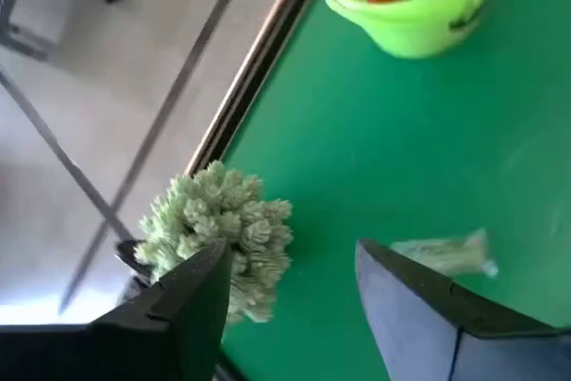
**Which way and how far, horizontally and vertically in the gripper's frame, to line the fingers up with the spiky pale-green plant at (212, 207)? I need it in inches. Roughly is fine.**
Left 2 inches, down 2 inches.

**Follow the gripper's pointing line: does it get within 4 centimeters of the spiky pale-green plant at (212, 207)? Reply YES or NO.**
NO.

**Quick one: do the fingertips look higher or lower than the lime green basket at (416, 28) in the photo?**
Lower.

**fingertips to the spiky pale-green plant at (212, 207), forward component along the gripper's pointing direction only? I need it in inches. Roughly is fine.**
~7 inches.

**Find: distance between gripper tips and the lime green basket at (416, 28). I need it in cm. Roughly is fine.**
~23 centimeters.

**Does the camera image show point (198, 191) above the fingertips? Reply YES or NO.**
YES.

